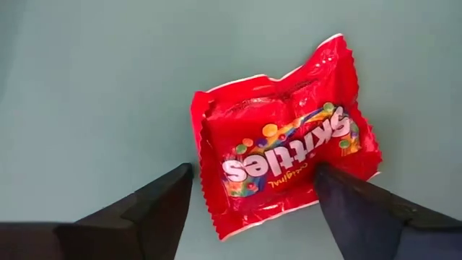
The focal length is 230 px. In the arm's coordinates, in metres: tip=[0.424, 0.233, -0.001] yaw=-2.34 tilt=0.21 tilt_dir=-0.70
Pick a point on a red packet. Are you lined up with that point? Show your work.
Red packet: at (275, 126)
Going straight down, the gripper lands at: (254, 173)
Error right in the picture: about 0.006 m
Error up in the picture: about 0.024 m
Picture right, in the arm's axes = (cos(yaw), sin(yaw)) = (cos(-2.34), sin(-2.34)) = (-0.696, -0.718)
Picture up, in the arm's axes = (-sin(yaw), cos(yaw)) = (0.718, -0.696)
Move = error right * picture right + error up * picture up = 0.006 * (-0.696, -0.718) + 0.024 * (0.718, -0.696) = (0.013, -0.021) m
New position = tip + move = (0.424, 0.233) + (0.013, -0.021) = (0.437, 0.212) m
Length of the move = sqrt(0.013^2 + (-0.021)^2) = 0.025 m
Lined up (within 0.02 m)? 0.025 >= 0.02, so no
